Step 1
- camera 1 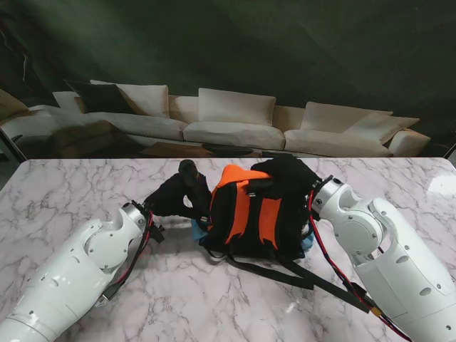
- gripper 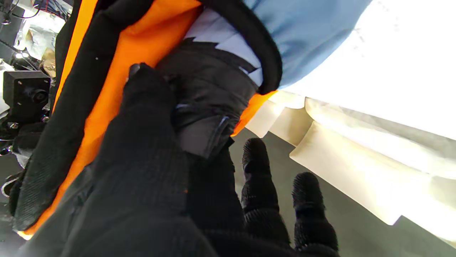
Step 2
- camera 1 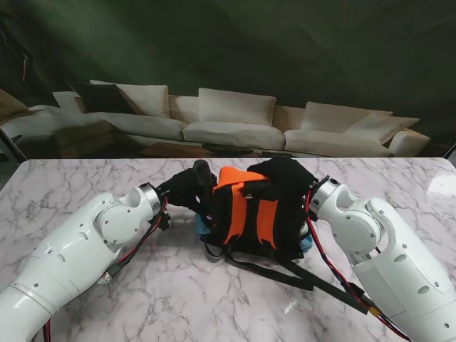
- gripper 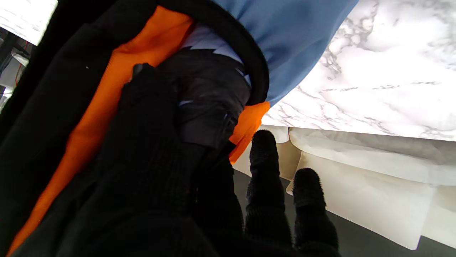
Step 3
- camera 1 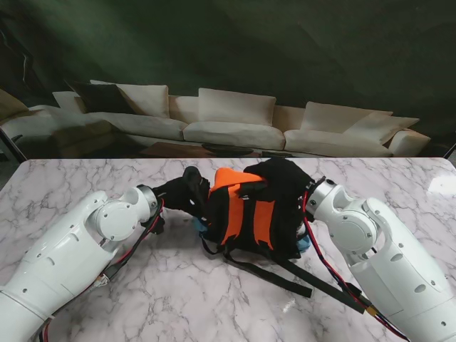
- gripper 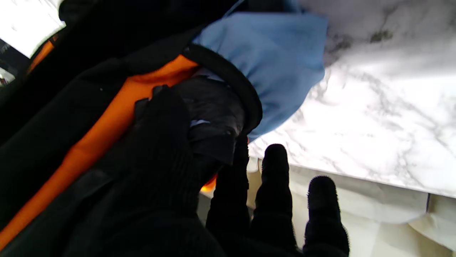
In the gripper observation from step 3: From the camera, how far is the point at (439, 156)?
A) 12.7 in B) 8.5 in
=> B)
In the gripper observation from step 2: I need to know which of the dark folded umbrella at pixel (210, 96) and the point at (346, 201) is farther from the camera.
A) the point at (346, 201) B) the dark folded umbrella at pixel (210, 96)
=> A)
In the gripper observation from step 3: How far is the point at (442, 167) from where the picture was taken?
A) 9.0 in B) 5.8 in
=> A)
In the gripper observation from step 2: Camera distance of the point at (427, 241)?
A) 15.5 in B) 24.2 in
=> A)
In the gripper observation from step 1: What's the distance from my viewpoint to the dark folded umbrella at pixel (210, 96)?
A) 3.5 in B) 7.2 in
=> A)
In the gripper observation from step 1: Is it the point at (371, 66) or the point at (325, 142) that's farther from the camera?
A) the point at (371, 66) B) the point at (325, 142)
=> B)
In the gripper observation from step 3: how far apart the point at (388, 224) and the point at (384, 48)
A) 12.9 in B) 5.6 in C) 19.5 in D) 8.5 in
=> C)
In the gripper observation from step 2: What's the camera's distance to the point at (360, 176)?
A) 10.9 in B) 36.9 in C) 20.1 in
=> C)
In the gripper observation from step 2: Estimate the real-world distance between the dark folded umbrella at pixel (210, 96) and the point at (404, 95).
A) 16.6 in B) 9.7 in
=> B)
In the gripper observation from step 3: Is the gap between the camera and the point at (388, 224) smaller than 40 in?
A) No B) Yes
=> B)
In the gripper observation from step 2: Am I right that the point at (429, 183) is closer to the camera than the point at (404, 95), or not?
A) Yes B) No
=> B)
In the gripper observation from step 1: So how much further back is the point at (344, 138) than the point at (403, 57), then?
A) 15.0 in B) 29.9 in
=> A)
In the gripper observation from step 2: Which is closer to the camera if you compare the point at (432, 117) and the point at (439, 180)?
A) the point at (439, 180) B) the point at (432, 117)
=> B)
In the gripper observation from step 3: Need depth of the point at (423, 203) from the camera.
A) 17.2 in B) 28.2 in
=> A)
